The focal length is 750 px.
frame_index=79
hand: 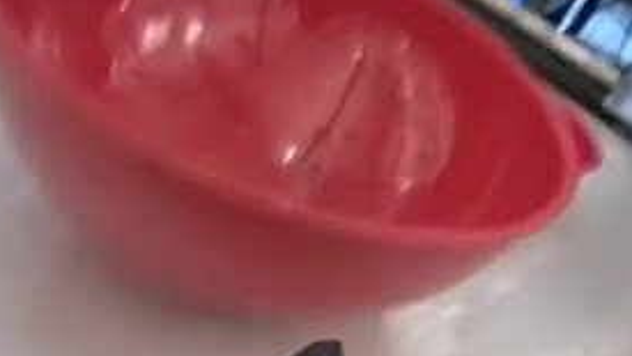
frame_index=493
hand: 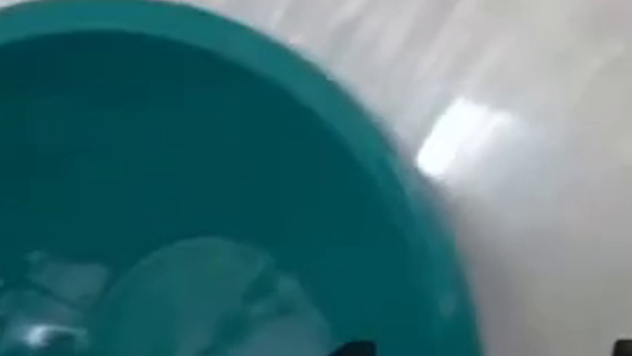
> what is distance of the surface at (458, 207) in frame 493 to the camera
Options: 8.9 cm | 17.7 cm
17.7 cm
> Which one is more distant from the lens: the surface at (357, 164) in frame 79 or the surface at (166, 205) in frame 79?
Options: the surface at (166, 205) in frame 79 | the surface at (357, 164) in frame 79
the surface at (357, 164) in frame 79
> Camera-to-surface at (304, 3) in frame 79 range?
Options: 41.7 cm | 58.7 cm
41.7 cm
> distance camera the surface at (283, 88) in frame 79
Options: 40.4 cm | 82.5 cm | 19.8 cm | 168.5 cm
40.4 cm
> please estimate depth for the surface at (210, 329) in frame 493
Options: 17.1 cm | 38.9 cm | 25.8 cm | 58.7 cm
17.1 cm
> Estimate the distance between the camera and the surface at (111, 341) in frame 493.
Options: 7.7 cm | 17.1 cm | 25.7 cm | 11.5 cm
17.1 cm
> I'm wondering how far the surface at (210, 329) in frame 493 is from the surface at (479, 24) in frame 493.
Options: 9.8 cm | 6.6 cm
9.8 cm
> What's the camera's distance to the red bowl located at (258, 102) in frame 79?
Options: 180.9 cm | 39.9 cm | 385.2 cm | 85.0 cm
39.9 cm
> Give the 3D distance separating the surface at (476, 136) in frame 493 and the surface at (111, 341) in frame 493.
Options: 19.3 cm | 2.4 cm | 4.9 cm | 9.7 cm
9.7 cm
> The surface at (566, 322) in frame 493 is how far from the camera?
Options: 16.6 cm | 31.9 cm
16.6 cm
